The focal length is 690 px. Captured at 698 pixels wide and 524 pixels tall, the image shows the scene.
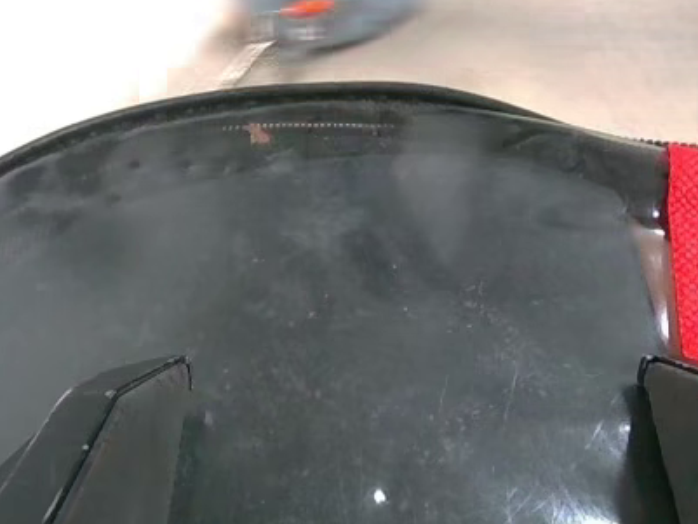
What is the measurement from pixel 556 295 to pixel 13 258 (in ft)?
0.327

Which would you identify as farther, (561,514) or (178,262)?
(178,262)

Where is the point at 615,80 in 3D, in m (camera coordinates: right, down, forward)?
(0.063, -0.043, 0.165)

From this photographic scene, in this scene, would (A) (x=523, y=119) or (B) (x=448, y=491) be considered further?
(A) (x=523, y=119)

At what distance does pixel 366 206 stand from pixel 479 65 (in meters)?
0.063

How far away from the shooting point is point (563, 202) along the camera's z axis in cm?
12.7

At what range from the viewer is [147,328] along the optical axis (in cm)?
11.9

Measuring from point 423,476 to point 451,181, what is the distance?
59mm

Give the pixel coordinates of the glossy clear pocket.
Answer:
(380, 300)

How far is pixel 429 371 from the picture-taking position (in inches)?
4.30

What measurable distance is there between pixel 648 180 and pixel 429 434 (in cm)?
6.4

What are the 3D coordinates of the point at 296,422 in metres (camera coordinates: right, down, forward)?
(-0.008, 0.025, 0.105)

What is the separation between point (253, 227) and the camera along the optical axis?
132mm

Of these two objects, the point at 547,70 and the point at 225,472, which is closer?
the point at 225,472

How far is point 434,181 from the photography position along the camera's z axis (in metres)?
0.133

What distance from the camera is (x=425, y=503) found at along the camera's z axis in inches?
3.75

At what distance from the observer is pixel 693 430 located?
0.086 m

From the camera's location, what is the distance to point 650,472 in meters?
0.095
